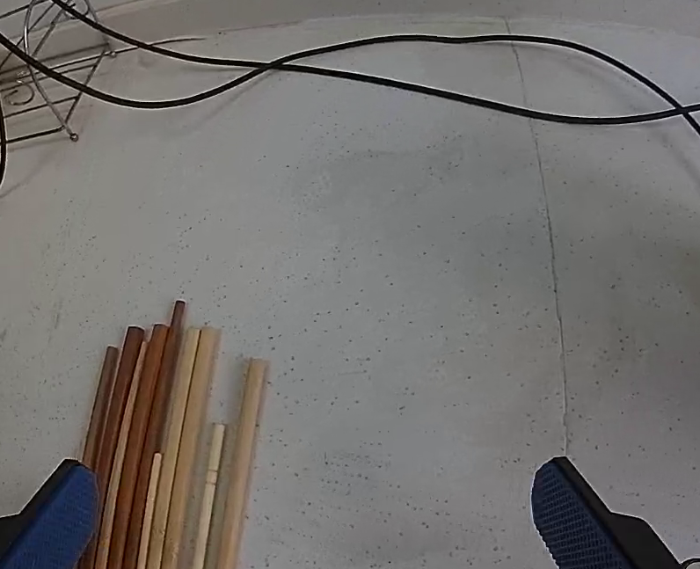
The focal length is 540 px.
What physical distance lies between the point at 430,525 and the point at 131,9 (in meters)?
0.39

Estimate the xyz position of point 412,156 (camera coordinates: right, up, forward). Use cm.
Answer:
(3.4, 6.8, 28.0)

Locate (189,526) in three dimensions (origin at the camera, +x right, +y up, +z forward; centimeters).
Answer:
(-6.6, -10.1, 20.2)

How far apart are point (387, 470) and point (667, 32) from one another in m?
0.35

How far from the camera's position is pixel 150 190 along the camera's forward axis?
29.5 cm

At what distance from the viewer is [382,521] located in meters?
0.20

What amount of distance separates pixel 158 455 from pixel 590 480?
182 millimetres

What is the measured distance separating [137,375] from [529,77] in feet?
0.91

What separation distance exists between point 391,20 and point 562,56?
11.8 cm

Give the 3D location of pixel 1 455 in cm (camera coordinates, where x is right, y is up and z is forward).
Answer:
(-18.0, -8.7, 22.7)

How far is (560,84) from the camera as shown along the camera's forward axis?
29.5 cm

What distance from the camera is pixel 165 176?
11.74 inches

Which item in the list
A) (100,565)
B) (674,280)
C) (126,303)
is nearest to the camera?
(100,565)

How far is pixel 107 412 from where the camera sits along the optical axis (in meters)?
0.23

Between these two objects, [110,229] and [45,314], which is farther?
[110,229]

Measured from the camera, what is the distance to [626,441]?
0.20 meters

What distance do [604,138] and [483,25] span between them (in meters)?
0.12

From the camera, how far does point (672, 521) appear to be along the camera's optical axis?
0.18 m

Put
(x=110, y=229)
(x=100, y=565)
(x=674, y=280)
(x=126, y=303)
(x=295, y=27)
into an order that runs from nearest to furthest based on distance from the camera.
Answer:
(x=100, y=565), (x=674, y=280), (x=126, y=303), (x=110, y=229), (x=295, y=27)

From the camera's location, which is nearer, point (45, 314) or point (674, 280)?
point (674, 280)

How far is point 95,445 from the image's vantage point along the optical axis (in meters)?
0.22

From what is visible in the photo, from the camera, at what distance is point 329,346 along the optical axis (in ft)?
0.77

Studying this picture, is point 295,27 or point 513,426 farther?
point 295,27
